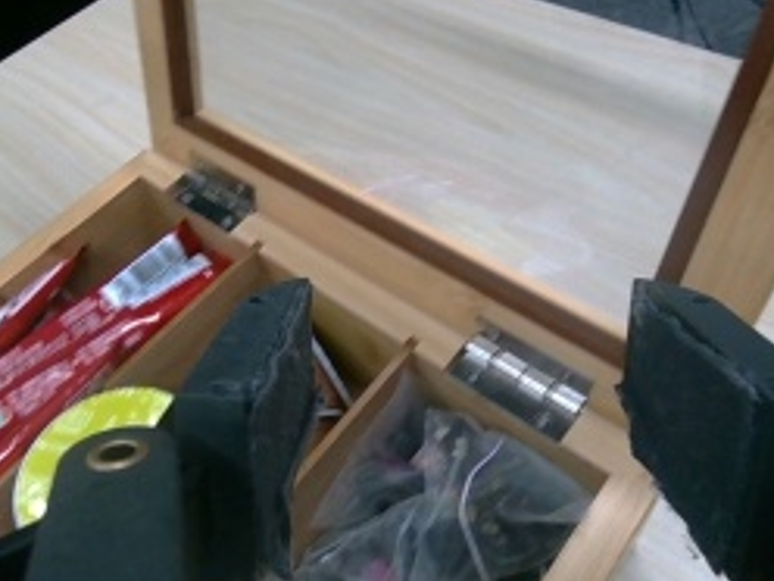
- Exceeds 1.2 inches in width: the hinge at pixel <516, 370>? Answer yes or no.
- no
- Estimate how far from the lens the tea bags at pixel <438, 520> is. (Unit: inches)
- 7.1 inches
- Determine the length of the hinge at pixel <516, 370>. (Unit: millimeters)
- 38 millimeters
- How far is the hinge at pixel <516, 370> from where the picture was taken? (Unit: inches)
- 7.7 inches
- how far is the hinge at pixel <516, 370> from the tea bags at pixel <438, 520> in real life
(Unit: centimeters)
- 4.7 centimeters
